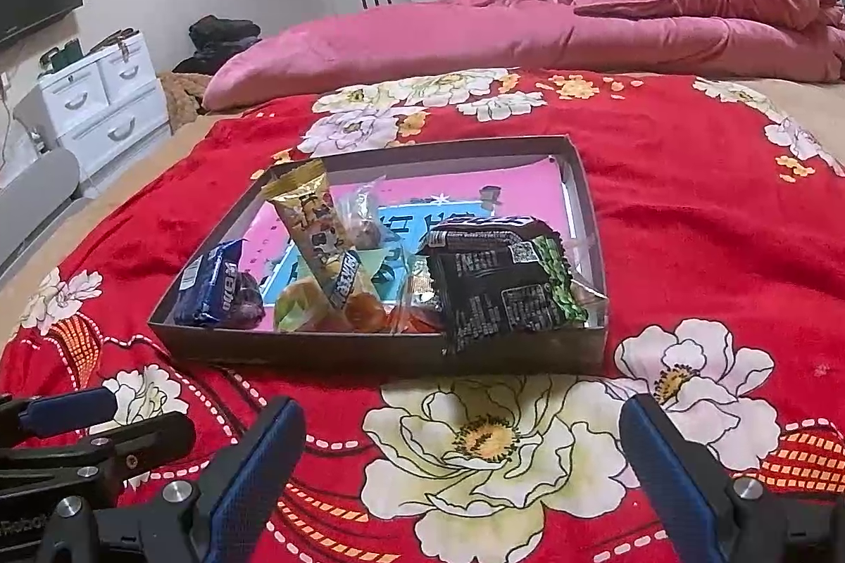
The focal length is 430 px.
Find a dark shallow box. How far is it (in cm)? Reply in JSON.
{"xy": [584, 203], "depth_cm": 29.4}
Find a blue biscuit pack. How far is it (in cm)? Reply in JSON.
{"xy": [213, 283], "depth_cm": 24.4}
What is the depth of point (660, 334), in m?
0.21
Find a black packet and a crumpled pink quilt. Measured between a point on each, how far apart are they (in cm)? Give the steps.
Black packet: pixel (502, 283), depth ≈ 19.4 cm
Crumpled pink quilt: pixel (695, 6), depth ≈ 62.7 cm
Gap across the image ≈ 68.4 cm
Depth gap = 62.7 - 19.4 = 43.3 cm
Total distance = √(gap across the image² + depth gap²) = √(68.4² + 43.3²) = 81.0 cm
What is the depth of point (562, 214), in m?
0.32
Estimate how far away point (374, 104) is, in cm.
58.7
